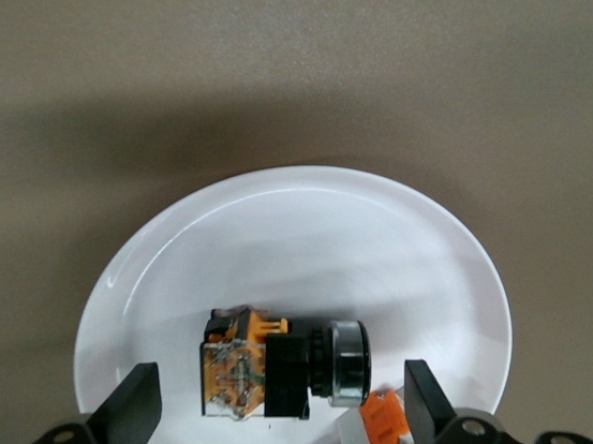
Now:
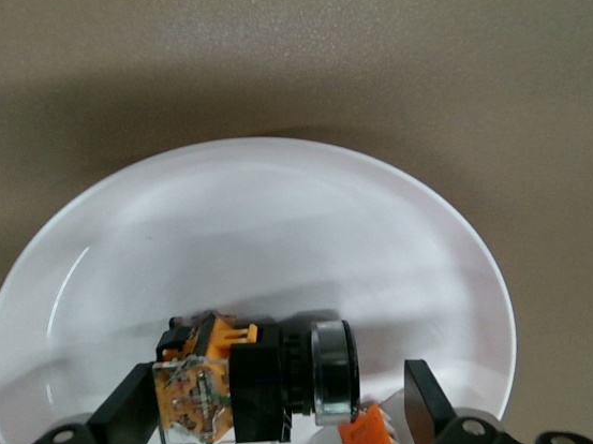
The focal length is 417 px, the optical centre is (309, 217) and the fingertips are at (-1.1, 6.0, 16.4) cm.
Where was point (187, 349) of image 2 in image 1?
[228, 335]
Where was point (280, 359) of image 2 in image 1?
[306, 349]
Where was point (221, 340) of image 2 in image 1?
[258, 329]
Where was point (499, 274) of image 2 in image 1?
[497, 276]
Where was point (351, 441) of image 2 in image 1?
[371, 421]
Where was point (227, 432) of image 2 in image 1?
[258, 407]
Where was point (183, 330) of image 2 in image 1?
[225, 320]
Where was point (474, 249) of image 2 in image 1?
[474, 253]
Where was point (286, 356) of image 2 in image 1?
[311, 346]
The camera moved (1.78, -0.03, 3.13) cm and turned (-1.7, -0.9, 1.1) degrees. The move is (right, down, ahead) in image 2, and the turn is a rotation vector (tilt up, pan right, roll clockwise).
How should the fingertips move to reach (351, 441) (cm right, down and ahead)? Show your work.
In image 1: (371, 421)
Lens distortion: small
With the camera's turn undone = (371, 421) rotated by (1.7, 0.9, -1.1) degrees = (381, 405)
Disparity in y = 405 − 441 = -36 px
Pixels from centre = 405 − 217 = 188 px
Depth = (focal length × move down − pixels from centre × move ahead) / disparity = (417 × (-0.03) − 188 × 3.13) / (-36) = (-12.51 − 588.44) / (-36) = -600.95 / (-36) = 16.7 cm
Right of the camera = (x − centre x) × depth / focal length = (351 − 309) × 16.7 / 417 = 1.7 cm
Down from the camera = (y − centre y) × depth / focal length = (441 − 217) × 16.7 / 417 = 9.0 cm
Offset = (right, down, depth) − fingertips = (1.7, 9.0, 16.7) − (-1.1, 6.0, 16.4) = (2.8, 3.0, 0.3) cm
Between the fingers? no
